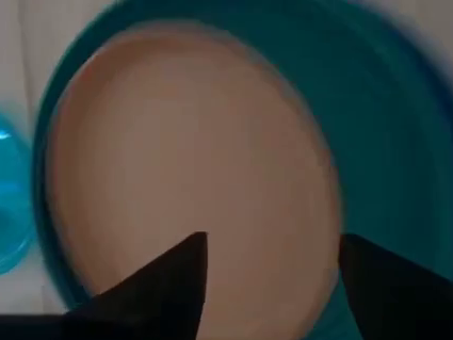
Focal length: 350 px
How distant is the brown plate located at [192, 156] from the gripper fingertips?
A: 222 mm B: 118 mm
B
